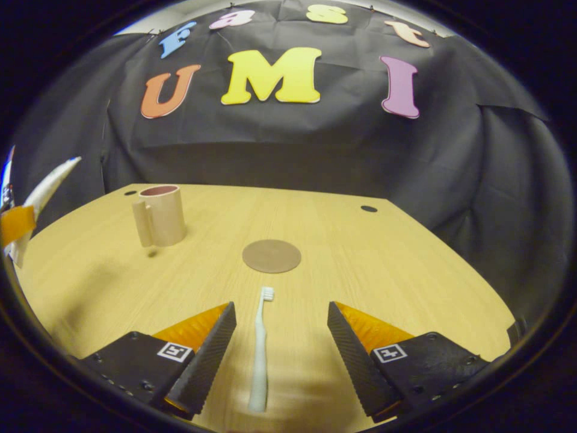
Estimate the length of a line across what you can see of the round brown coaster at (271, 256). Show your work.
Real size ~ 9.5 cm
Edge pixels: (242, 256), (301, 256)
Apparent size = 301 - 242 = 59 px
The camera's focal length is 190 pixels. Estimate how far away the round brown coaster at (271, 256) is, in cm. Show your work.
Distance = focal length * real size / apparent size = 190 * 9.5 / 59 = 30.6 cm
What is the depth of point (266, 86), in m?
0.52
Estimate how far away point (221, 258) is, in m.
0.28
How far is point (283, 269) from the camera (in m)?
0.27
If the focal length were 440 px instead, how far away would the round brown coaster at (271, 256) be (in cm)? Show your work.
Distance = focal length * real size / apparent size = 440 * 9.5 / 59 = 70.8 cm
